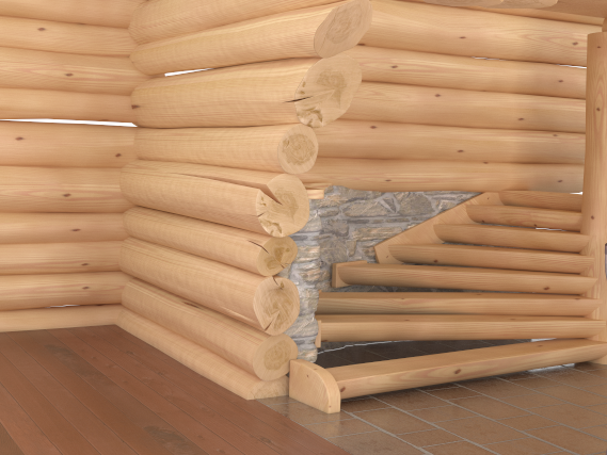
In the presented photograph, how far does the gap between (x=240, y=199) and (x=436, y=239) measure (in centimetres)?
283

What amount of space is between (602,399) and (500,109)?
3.22 meters

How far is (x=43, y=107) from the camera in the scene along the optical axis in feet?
29.5

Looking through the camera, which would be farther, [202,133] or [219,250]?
[202,133]

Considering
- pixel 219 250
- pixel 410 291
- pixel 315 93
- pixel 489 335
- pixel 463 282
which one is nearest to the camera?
pixel 315 93

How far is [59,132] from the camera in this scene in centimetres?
912

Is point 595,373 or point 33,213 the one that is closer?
point 595,373

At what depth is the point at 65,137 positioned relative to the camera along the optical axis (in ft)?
29.9

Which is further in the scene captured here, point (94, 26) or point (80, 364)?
point (94, 26)

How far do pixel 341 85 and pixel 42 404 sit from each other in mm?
3001

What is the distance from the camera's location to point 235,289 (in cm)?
699

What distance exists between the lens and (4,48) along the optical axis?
28.7 ft

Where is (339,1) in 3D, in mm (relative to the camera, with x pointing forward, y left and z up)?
(5991, -232, 1449)

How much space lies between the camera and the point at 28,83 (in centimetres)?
888

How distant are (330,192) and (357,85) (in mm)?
1963

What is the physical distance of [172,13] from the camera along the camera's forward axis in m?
8.20

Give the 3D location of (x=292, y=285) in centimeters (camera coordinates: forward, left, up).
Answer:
(684, 8, -41)

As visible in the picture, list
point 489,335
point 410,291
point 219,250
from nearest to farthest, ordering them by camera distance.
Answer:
1. point 219,250
2. point 489,335
3. point 410,291

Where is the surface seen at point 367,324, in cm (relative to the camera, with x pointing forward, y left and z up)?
(739, -50, -75)

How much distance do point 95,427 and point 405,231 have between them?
380cm

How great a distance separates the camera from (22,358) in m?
7.93

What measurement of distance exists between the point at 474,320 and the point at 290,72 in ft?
8.94

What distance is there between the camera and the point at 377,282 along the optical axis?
27.8 ft
